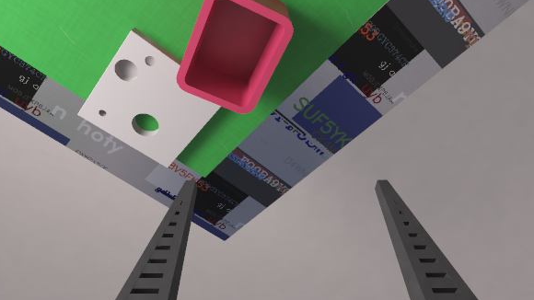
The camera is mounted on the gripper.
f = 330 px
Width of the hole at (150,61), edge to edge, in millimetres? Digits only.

12

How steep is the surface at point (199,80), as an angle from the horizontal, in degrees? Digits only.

90

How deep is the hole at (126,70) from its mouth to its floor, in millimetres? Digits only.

12

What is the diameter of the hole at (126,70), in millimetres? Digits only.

27

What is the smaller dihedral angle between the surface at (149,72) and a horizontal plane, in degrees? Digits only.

0

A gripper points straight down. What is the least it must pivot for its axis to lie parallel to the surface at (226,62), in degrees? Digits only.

90

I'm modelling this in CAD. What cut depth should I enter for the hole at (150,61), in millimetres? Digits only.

4

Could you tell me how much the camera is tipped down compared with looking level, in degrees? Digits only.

55

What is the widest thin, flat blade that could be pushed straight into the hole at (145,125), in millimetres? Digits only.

34

